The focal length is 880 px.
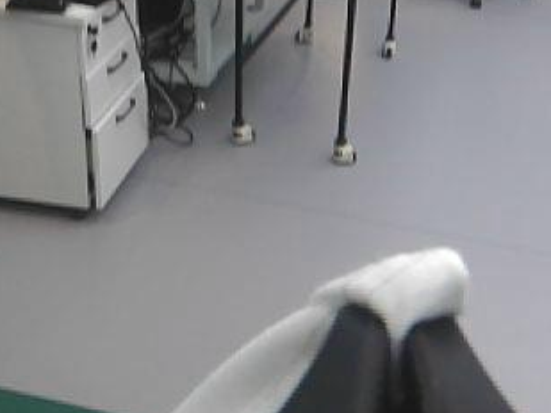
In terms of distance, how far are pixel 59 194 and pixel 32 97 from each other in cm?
31.8

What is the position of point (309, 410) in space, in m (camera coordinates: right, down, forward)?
(0.004, 0.020, 0.091)

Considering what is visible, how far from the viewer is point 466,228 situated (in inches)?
104.75

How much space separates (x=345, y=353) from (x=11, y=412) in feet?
2.776

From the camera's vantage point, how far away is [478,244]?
259.4cm

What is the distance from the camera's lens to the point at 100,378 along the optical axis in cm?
213.1

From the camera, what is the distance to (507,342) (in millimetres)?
2250

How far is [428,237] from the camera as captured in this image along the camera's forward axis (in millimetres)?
2617

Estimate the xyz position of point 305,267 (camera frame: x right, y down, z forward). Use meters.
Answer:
(0.085, 0.171, 2.480)

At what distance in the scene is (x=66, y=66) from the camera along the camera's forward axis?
96.97 inches

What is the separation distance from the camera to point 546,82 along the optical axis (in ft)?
11.761

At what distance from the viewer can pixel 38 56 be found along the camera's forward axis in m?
2.460

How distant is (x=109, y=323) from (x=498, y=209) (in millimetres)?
1241

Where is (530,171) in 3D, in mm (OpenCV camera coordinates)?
(876, -116, 2960)

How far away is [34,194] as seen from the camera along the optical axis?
2709mm
